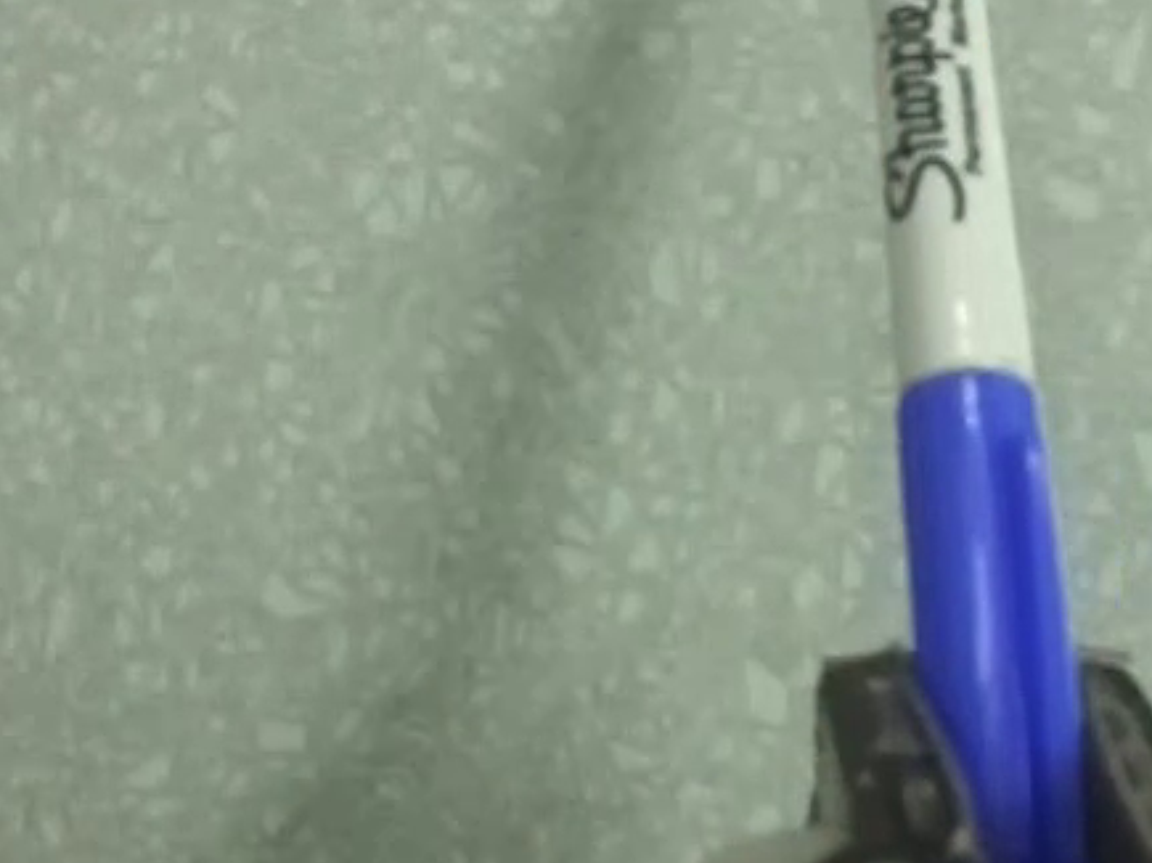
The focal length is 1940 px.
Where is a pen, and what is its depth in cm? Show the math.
Position in the image: (978, 488)
Opposite edges: (896, 341), (1025, 324)
Apparent size = √((1025 - 896)² + (341 - 324)²) = 130 px
Physical size ≈ 1.1 cm
Depth = focal length · physical size / apparent size = 1940 · 1.1 / 130 = 16.4 cm
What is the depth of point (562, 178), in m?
0.254
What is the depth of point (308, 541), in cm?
25.8
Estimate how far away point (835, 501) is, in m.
0.249
